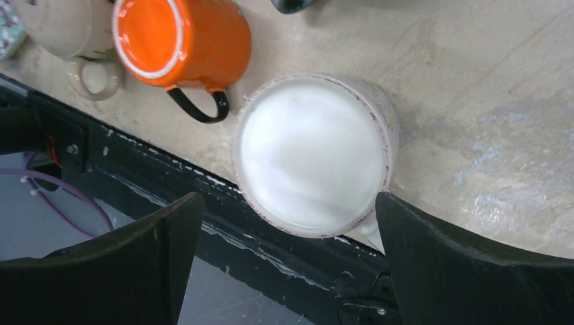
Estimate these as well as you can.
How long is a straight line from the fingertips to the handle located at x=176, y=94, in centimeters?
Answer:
15.2 centimeters
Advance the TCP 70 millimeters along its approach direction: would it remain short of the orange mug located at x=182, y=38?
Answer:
yep
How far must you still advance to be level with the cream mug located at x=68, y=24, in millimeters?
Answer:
180 millimeters
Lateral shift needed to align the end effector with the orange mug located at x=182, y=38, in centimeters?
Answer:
left: 7.9 centimeters
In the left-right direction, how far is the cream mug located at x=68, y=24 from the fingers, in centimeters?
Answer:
left: 19.8 centimeters
